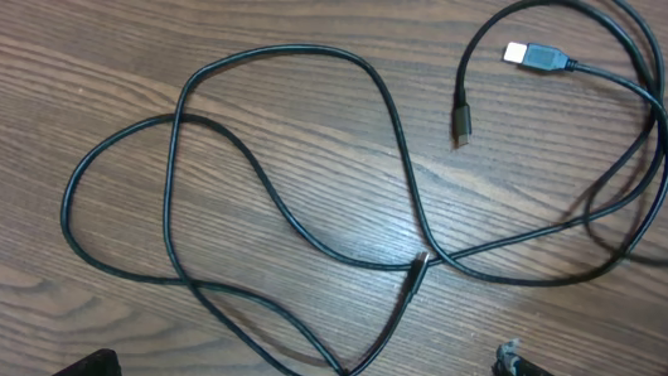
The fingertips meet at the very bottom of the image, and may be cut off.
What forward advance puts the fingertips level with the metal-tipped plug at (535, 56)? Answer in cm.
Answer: 24.6 cm.
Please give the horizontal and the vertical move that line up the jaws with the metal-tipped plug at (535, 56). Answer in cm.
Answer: 16.3 cm right / 5.5 cm up.
